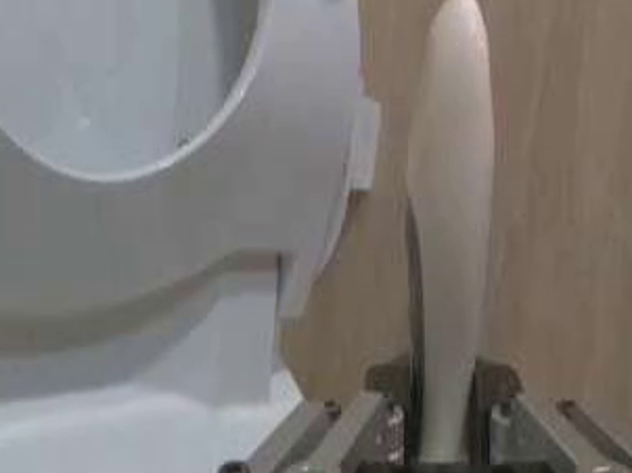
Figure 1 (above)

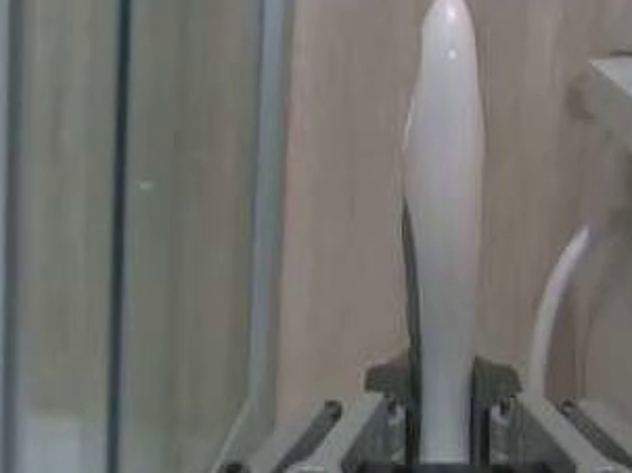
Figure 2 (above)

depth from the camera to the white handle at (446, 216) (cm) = 17.2
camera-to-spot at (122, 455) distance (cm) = 51.2
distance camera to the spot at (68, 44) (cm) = 37.2
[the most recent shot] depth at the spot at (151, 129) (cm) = 51.1
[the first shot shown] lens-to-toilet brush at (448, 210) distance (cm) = 17.2
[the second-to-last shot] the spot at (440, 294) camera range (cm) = 17.5
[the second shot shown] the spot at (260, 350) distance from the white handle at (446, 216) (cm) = 73.5
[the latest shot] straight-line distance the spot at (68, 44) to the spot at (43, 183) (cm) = 5.6
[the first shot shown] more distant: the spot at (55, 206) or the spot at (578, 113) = spot at (578, 113)
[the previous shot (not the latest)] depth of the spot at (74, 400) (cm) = 44.2
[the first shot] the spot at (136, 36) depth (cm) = 47.5
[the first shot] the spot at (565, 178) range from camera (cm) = 69.9
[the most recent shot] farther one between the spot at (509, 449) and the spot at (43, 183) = spot at (43, 183)
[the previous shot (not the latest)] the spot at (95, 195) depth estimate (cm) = 39.3
